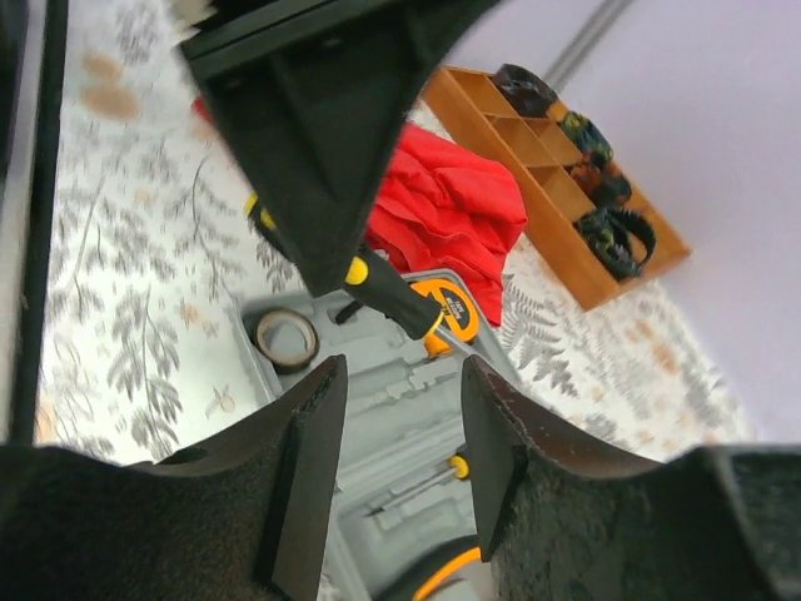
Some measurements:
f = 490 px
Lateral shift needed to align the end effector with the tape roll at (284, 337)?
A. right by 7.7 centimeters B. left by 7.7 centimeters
B. left by 7.7 centimeters

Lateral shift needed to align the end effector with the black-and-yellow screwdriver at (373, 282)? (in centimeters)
left by 1.1 centimeters

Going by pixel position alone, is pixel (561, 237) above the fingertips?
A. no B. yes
B. yes

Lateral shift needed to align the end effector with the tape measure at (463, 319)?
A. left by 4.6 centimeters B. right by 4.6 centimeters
B. right by 4.6 centimeters

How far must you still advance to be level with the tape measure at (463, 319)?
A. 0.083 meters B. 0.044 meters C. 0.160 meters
C. 0.160 meters

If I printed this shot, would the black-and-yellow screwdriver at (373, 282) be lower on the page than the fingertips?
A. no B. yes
A. no

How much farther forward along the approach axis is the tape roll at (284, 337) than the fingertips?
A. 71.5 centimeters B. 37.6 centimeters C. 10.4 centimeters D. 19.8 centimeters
C. 10.4 centimeters

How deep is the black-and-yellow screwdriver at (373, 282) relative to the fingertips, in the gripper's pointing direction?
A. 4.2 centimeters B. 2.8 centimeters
A. 4.2 centimeters

